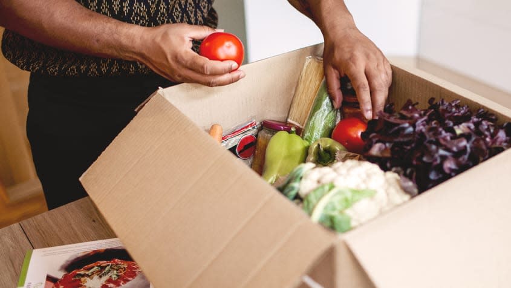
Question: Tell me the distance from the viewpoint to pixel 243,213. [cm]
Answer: Roughly 82.1 centimeters from the viewpoint.

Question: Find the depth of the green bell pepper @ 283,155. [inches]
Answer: That's 42.7 inches.

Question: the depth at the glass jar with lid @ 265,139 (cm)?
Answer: It's 117.3 centimeters away.

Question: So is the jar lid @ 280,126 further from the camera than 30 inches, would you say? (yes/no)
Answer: Yes

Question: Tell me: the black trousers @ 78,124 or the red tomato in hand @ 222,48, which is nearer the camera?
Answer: I'd say the red tomato in hand.

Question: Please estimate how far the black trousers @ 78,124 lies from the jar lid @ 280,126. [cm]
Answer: ~37.0 centimeters

